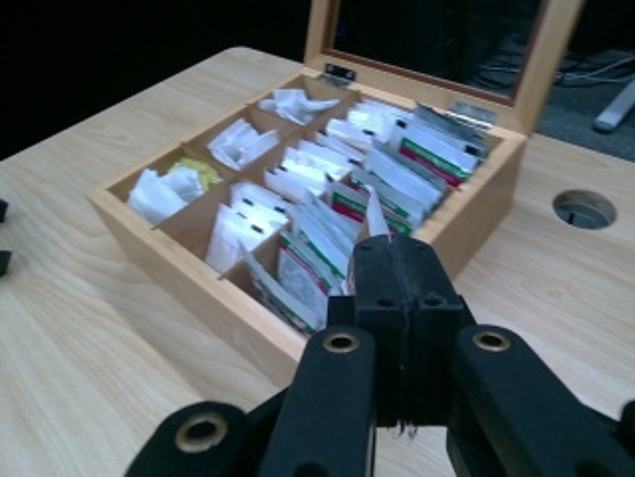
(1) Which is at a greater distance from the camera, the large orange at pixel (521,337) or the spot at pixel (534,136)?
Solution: Not in view.
